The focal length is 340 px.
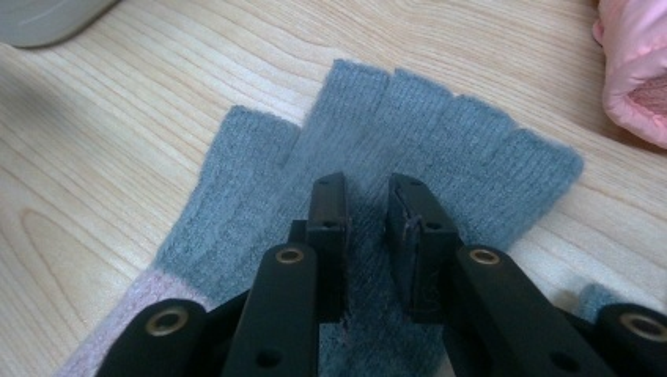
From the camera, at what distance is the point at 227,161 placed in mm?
128

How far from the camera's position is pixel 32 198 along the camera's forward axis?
0.438 ft

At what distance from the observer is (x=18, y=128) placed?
0.15 meters

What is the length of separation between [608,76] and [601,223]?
4.7 centimetres

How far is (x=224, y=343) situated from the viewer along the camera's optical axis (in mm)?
60

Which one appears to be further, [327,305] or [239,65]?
[239,65]

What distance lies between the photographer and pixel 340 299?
0.07m

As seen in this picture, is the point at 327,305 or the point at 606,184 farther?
the point at 606,184

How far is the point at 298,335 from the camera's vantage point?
1.97 inches

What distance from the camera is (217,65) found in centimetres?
15.3

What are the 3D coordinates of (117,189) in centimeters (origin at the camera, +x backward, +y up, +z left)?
(-13.2, 0.0, 8.4)

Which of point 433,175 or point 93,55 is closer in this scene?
point 433,175

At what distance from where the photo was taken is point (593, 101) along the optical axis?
0.424 feet

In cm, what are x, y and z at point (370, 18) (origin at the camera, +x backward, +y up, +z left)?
(-15.7, 7.8, -1.7)

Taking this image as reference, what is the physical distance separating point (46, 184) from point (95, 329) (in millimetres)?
65

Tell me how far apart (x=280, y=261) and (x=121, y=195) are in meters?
0.10

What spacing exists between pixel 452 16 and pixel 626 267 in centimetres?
11.9

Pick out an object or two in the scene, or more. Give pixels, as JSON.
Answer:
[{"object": "pink cuff", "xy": [131, 313]}]
